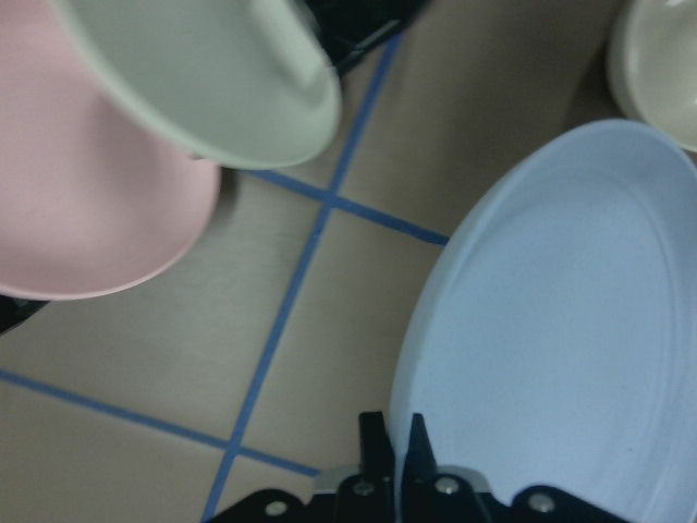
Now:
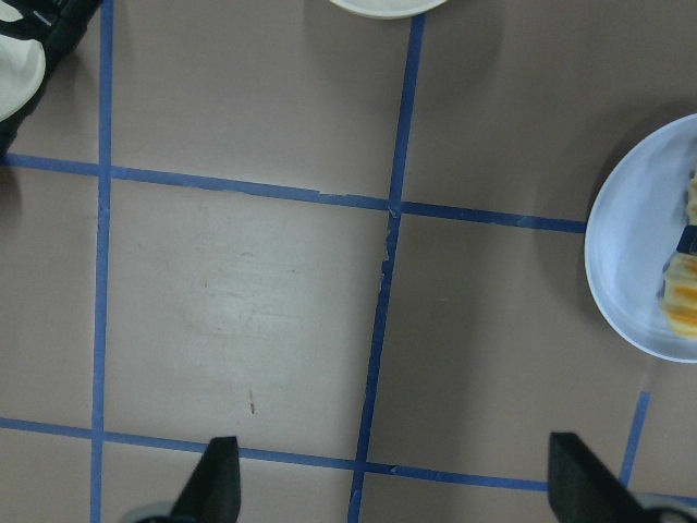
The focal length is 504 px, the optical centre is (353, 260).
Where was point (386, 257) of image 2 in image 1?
hidden
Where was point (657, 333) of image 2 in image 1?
out of view
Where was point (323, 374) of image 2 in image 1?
hidden
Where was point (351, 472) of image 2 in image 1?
out of view
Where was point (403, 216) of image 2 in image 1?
hidden
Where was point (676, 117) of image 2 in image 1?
out of view
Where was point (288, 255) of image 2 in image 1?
hidden
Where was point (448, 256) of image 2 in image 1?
hidden
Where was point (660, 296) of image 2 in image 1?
out of view
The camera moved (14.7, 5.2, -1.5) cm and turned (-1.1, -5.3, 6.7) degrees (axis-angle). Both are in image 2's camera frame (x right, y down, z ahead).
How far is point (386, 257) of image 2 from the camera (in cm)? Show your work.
Match in image 1: hidden, so can't triangulate
Depth by eye ~ 42.8 cm
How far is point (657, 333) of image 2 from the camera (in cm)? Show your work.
Match in image 1: out of view, so can't triangulate
Depth by eye ~ 42.2 cm
